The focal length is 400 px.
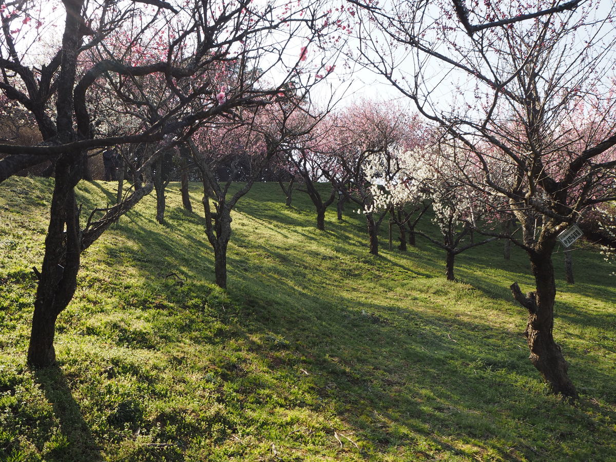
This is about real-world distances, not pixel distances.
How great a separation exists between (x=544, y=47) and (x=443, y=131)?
236cm

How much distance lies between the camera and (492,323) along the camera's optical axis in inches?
665

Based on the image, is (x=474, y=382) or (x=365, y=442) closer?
(x=365, y=442)

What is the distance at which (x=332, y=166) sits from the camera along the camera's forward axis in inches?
1483

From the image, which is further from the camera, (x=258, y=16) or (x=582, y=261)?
(x=582, y=261)

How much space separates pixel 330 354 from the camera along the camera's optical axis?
11.2 m

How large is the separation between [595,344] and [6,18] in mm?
19427

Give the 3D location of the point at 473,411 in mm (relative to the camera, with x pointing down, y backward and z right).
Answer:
(4172, -9336, 3805)

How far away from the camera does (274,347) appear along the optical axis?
10.6 metres

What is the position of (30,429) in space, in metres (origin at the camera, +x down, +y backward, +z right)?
(2.77, -5.63, -3.86)

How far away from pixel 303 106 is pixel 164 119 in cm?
2982

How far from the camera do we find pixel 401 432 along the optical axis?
7895 millimetres

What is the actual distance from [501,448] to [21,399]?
845cm

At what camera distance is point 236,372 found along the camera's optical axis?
28.9 feet

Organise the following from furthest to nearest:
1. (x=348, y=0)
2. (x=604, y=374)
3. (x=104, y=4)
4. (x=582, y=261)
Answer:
(x=582, y=261)
(x=604, y=374)
(x=104, y=4)
(x=348, y=0)

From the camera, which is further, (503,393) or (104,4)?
(503,393)

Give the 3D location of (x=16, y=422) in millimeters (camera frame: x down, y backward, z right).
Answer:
(2673, -5660, -4072)

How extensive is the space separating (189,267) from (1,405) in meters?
9.82

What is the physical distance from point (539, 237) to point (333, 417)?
7080 mm

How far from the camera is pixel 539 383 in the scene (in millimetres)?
10891

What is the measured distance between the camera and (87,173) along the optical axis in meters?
29.2

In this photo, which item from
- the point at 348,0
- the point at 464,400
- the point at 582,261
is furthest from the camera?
the point at 582,261

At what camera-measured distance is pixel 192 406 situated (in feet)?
23.2
